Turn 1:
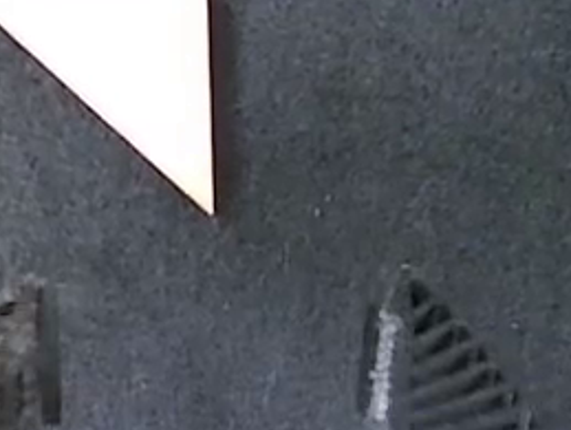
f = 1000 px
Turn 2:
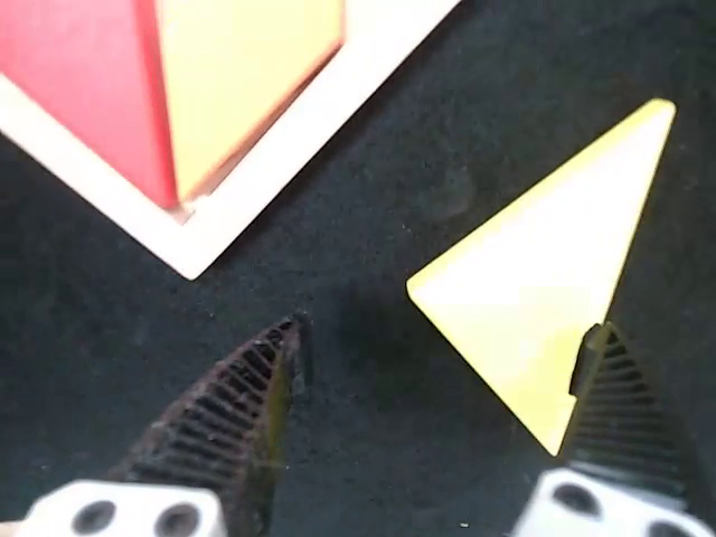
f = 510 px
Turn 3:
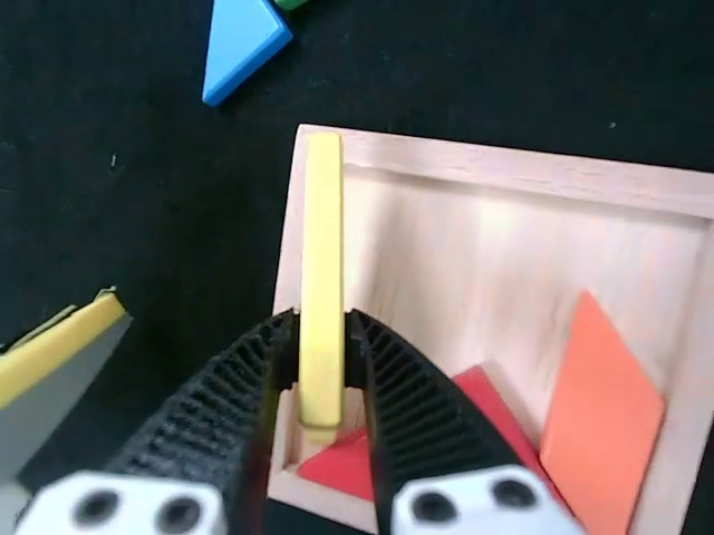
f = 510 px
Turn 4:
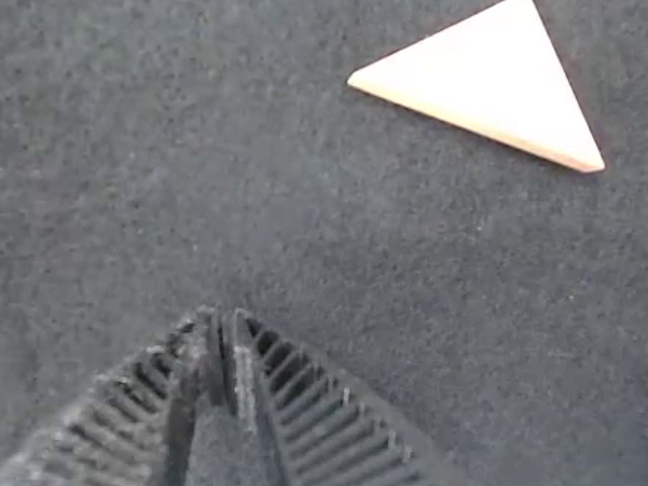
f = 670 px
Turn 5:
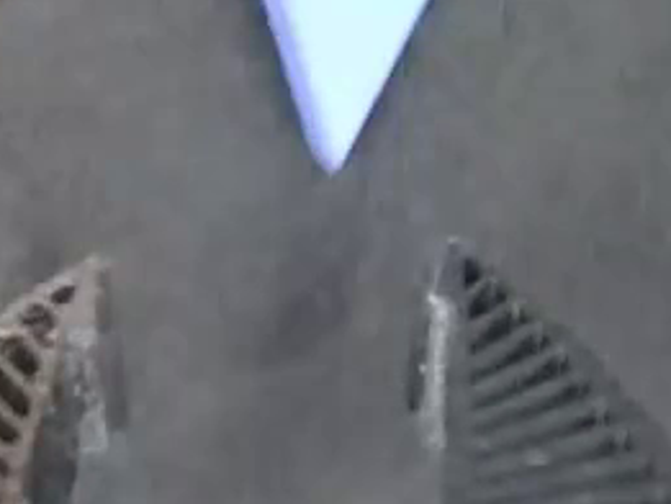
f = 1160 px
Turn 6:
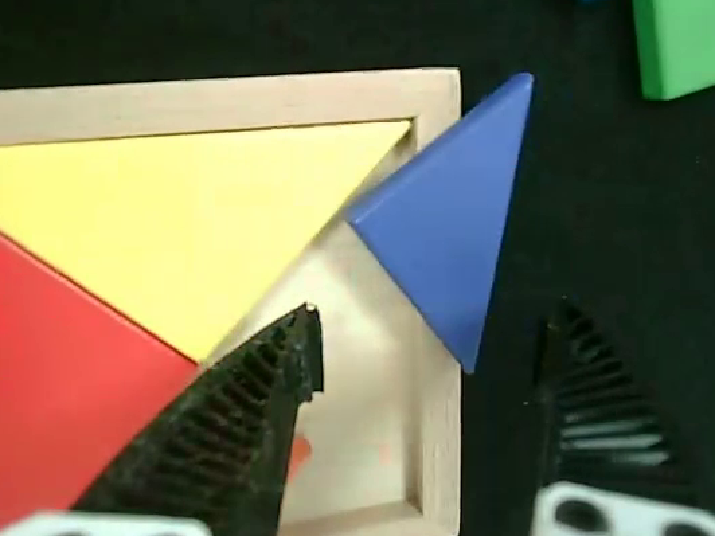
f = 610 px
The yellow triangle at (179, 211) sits 13.8 centimeters from the camera.
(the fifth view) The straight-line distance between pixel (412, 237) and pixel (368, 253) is 0.7 centimeters.
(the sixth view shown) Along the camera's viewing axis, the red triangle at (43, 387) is 14.2 centimeters out.
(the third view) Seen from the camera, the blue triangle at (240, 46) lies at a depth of 16.3 centimeters.
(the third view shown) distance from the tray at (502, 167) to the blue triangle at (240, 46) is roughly 9.1 centimeters
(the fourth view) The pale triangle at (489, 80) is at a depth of 12.5 centimeters.
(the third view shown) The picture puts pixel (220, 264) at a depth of 18.0 centimeters.
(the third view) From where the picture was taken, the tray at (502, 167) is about 14.7 centimeters away.
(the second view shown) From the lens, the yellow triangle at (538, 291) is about 13.0 centimeters away.
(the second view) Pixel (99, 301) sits 13.5 centimeters from the camera.
